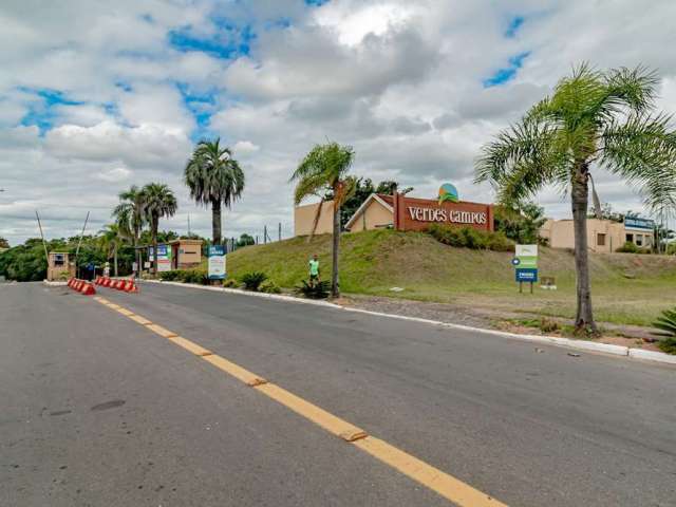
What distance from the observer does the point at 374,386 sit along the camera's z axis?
5.45 meters

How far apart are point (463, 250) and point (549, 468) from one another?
27.7 meters

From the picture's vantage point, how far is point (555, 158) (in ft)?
29.1

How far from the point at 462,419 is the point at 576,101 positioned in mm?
7340

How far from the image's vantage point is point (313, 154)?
17.3 meters

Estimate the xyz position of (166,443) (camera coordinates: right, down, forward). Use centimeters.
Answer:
(-141, 156, 379)

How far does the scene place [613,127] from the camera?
9008mm

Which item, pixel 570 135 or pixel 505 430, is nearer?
pixel 505 430

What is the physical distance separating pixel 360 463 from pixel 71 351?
6.28 metres

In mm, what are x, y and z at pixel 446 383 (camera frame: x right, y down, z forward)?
(1310, 1578, 5582)

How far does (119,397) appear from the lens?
198 inches

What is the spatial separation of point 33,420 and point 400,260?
22.9 m

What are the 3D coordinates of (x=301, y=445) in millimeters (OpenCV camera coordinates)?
(-294, 1545, 3717)

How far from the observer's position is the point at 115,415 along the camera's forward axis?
4.48 meters

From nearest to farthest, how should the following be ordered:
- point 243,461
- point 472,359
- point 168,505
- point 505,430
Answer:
1. point 168,505
2. point 243,461
3. point 505,430
4. point 472,359

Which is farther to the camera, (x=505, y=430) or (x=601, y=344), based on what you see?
(x=601, y=344)

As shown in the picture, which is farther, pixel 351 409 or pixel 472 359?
pixel 472 359

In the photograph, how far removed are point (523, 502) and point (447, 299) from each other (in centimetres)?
1359

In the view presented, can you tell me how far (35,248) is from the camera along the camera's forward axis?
7994cm

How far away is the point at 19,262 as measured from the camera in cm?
7706

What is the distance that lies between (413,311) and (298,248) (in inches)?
851

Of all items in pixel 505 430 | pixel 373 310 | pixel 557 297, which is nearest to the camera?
pixel 505 430

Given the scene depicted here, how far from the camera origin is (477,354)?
7441 mm
